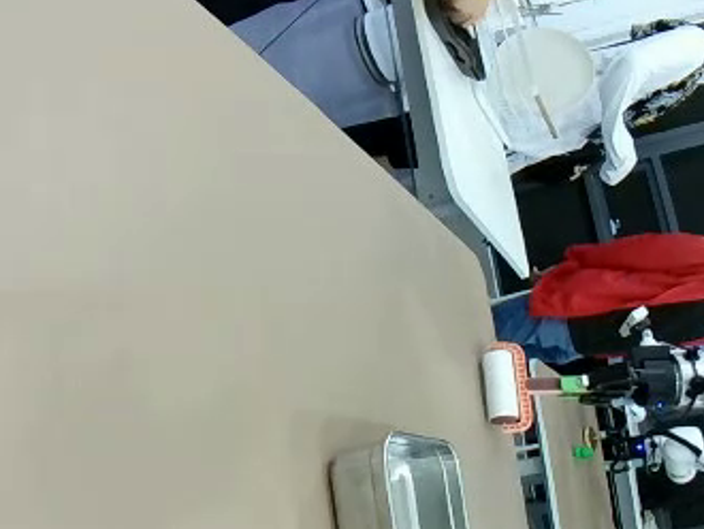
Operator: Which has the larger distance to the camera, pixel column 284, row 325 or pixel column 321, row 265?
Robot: pixel column 321, row 265
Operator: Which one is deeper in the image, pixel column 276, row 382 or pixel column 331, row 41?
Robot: pixel column 331, row 41
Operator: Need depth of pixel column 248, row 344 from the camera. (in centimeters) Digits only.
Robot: 54.3
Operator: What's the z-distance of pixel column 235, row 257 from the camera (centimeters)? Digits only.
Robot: 56.1
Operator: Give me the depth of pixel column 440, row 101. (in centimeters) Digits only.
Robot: 138.6
